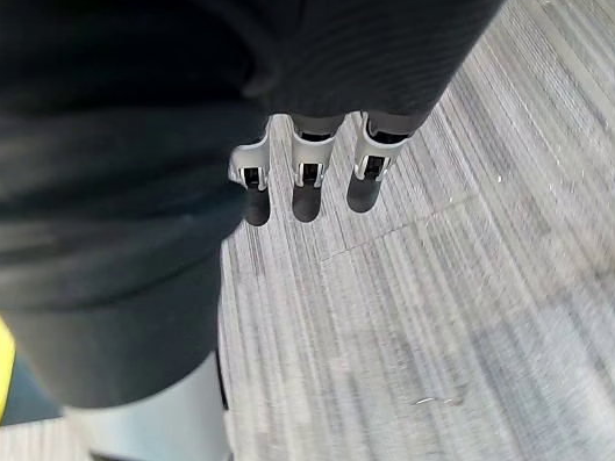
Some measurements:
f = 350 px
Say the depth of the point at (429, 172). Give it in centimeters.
I'd estimate 62.1 cm.
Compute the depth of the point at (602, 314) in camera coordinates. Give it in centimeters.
Looks like 45.5 cm.
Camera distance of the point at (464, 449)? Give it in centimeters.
49.9 cm from the camera.
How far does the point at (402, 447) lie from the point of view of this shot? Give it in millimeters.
542 mm, roughly.
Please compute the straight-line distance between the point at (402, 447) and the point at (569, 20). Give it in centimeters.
Somewhere around 69.7 cm.
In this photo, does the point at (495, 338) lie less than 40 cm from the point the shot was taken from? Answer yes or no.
no
